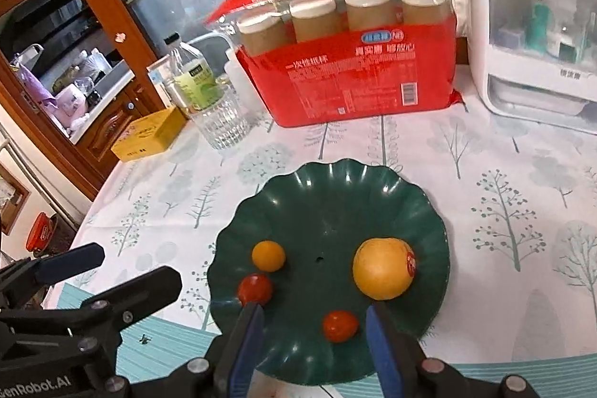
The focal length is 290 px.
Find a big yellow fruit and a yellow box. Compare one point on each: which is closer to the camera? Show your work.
Big yellow fruit: pixel (385, 262), depth: about 22.4 cm
Yellow box: pixel (150, 135), depth: about 50.1 cm
Compare the depths: 22.4 < 50.1
Answer: big yellow fruit
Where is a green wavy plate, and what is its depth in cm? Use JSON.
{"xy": [319, 210], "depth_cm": 32.4}
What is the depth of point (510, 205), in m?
0.266
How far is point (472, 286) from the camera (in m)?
0.239
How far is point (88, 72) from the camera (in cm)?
106.2
